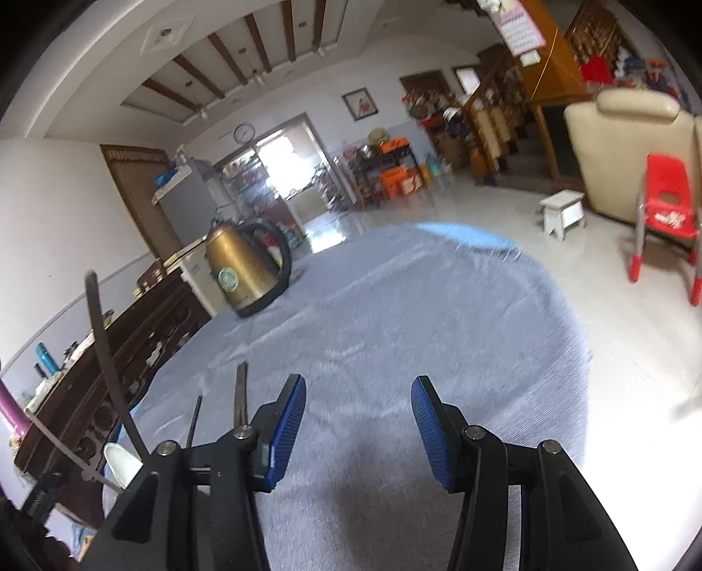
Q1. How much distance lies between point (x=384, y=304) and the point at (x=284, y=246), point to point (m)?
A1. 0.319 meters

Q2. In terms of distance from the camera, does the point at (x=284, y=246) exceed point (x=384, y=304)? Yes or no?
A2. yes

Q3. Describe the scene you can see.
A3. You are in a tilted view of a bright home interior, with a cloth-covered table in front of your gripper and a gold-coloured kettle standing on it. Beyond it are a pale shiny floor, a small red chair, a cream padded seat and a staircase. On the left are a dark carved wooden piece of furniture and a grey fridge, and there is a bright doorway at the back.

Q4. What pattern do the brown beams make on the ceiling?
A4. Parallel stripes

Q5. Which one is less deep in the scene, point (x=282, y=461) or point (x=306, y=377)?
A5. point (x=282, y=461)

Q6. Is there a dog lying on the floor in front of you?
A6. No, there isn't.

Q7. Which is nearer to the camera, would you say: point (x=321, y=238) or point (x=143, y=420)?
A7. point (x=143, y=420)

